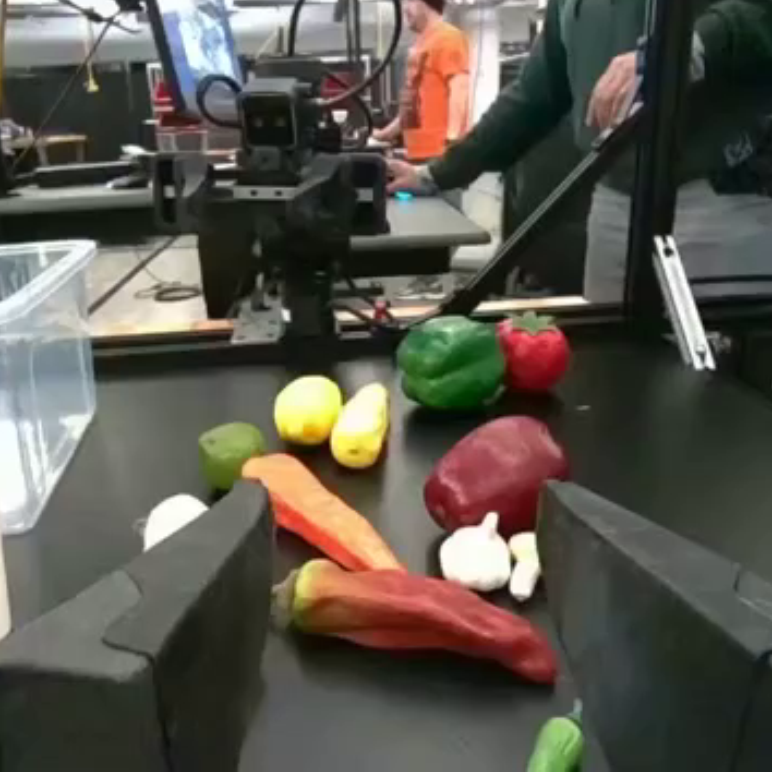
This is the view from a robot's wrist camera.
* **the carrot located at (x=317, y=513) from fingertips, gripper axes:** Left by 2.6 centimeters / down by 15.2 centimeters / forward by 26.0 centimeters.
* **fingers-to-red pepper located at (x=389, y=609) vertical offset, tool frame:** Down by 14.6 centimeters.
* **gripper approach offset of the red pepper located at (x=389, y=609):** 16.6 centimeters.
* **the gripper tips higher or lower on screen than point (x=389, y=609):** Higher.
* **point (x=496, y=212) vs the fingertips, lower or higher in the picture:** Higher.
